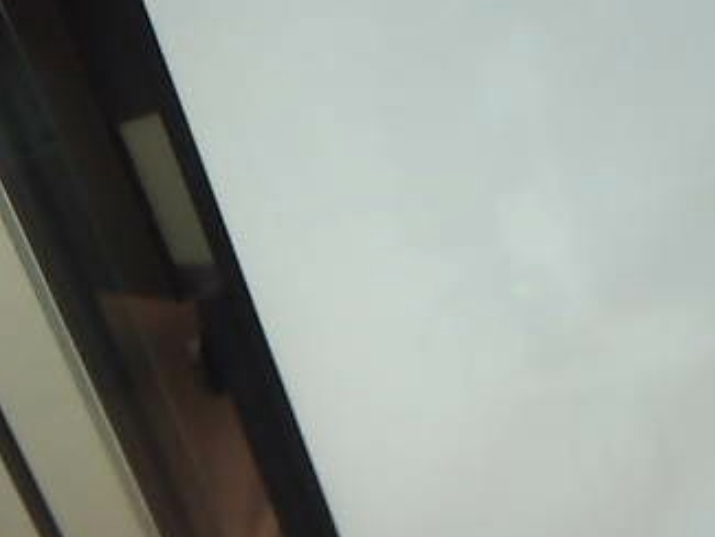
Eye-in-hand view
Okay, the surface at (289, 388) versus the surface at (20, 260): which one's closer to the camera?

the surface at (289, 388)

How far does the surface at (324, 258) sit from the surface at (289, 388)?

10.1 cm

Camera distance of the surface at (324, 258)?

69.3 cm

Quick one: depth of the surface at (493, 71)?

64.8 cm

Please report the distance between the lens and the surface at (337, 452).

73.2 cm

